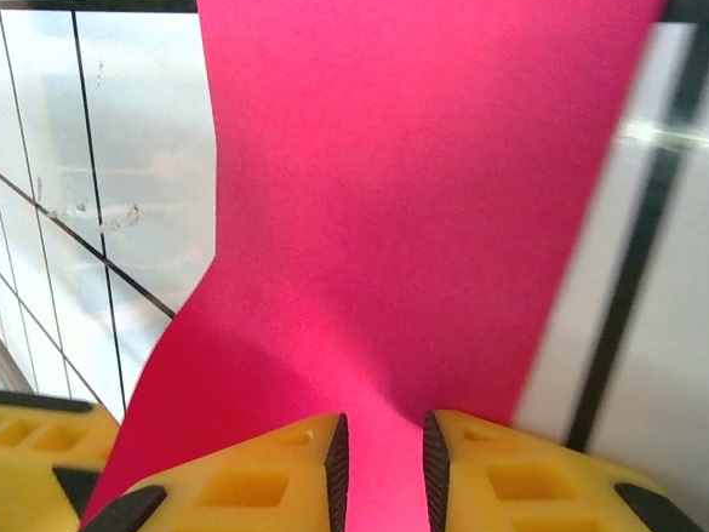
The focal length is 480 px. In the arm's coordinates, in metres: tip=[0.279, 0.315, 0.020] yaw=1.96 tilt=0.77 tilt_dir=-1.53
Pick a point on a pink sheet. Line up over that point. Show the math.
Pink sheet: at (416, 115)
Going straight down, the gripper lands at: (412, 420)
Gap right in the image: about 0.003 m
Gap up in the image: about 0.059 m
Image right, in the arm's axes = (cos(yaw), sin(yaw)) = (cos(1.96), sin(1.96)) = (-0.379, 0.925)
Image up, in the arm's axes = (-sin(yaw), cos(yaw)) = (-0.925, -0.379)
Move = gap right * image right + gap up * image up = 0.003 * (-0.379, 0.925) + 0.059 * (-0.925, -0.379) = (-0.056, -0.020) m
New position = tip + move = (0.279, 0.315) + (-0.056, -0.020) = (0.223, 0.295) m
Distance to move = sqrt((-0.056)^2 + (-0.020)^2) = 0.059 m
Lined up before moving (within 0.02 m)? 0.059 >= 0.02, so no
